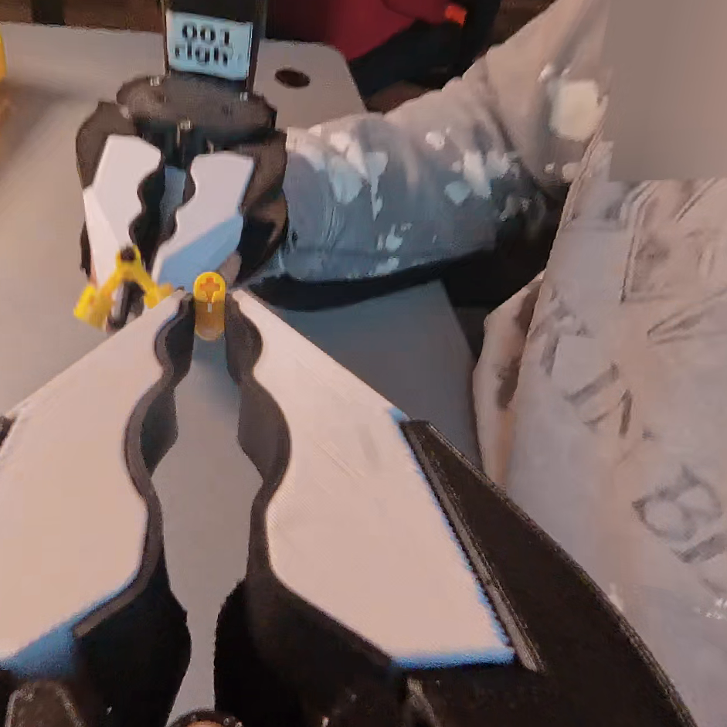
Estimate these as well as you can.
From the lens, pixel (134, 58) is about 22.3 in away.
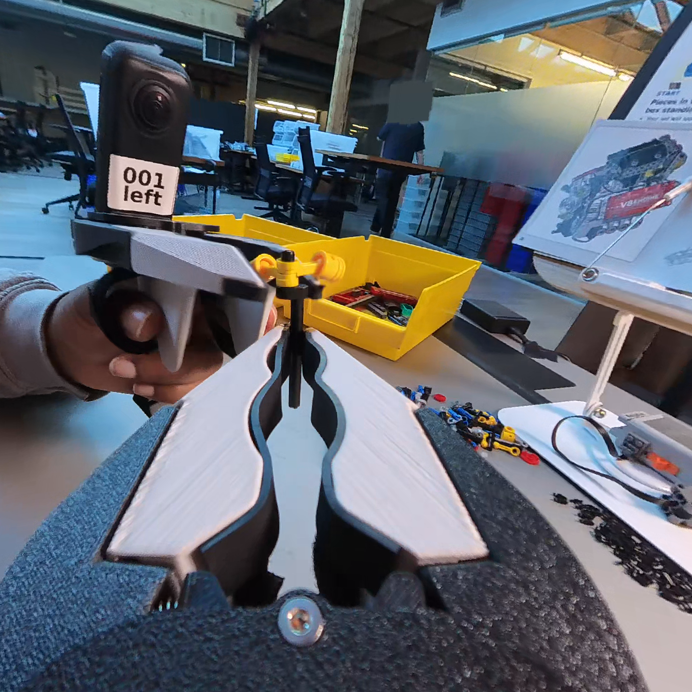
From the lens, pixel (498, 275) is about 188.5 in away.
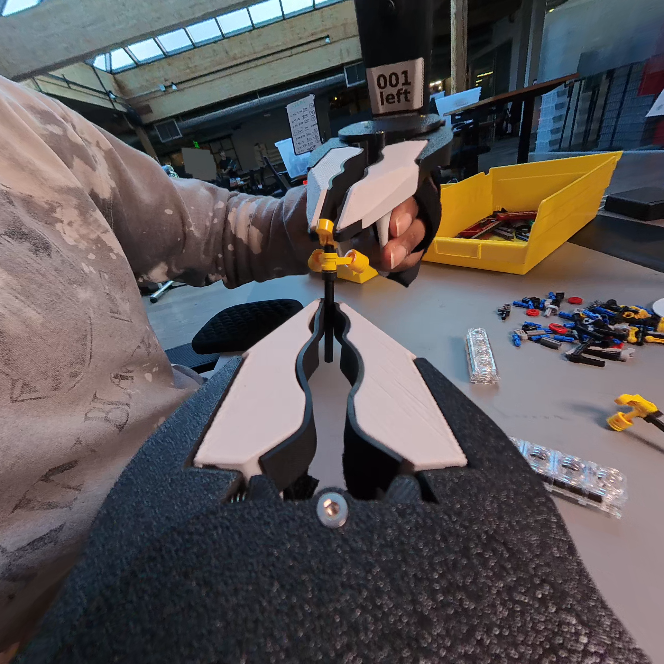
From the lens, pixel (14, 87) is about 9.6 in away.
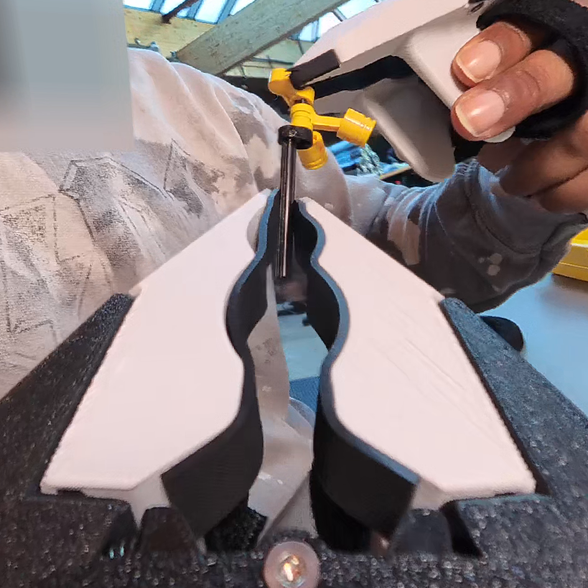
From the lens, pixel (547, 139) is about 7.6 in away.
